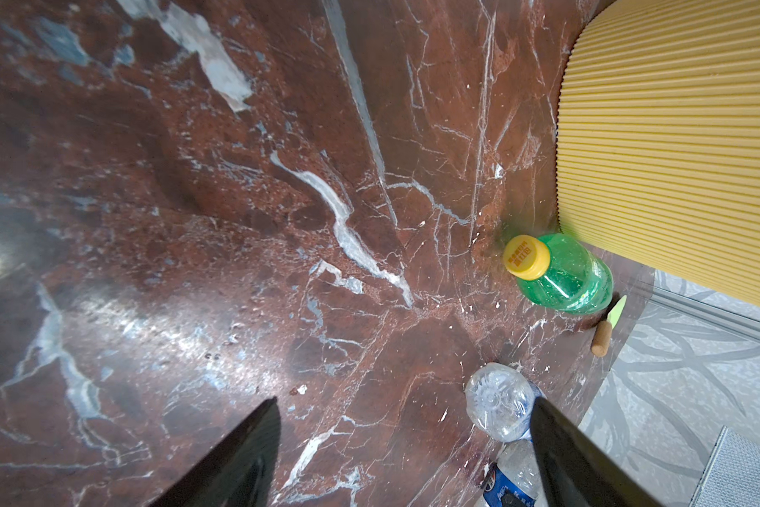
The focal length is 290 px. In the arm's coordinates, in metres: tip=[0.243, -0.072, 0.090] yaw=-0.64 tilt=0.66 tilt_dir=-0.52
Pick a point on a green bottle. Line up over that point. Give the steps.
Green bottle: at (567, 280)
Where the gripper would land: (307, 302)
Gap right in the picture ≈ 0.187 m
Gap up in the picture ≈ -0.025 m (measured parallel to the ground, though from here the point appears above the landing spot)
Picture right, in the arm's axes = (cos(yaw), sin(yaw)) = (cos(-0.64), sin(-0.64)) = (0.802, -0.597)
Picture up, in the arm's axes = (-sin(yaw), cos(yaw)) = (0.597, 0.802)
Move = gap right · picture right + gap up · picture up = 0.187 · (0.802, -0.597) + (-0.025) · (0.597, 0.802) = (0.135, -0.132) m
New position = tip + move = (0.243, -0.072) + (0.135, -0.132) = (0.378, -0.204) m
Distance to move = √(0.135² + (-0.132)²) = 0.189 m
Lined up before the move (within 0.02 m)? 0.189 ≥ 0.02, so no
